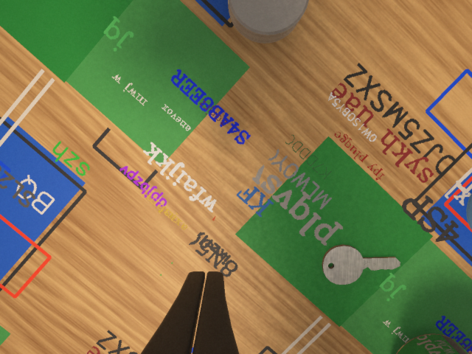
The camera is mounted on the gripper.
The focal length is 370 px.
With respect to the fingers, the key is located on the right.
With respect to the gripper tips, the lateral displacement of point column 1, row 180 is 5.5 inches left.
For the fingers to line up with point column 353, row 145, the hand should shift 3.4 inches right.
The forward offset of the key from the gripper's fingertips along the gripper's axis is 4.0 inches.
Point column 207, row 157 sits 4.4 inches from the gripper's fingertips.
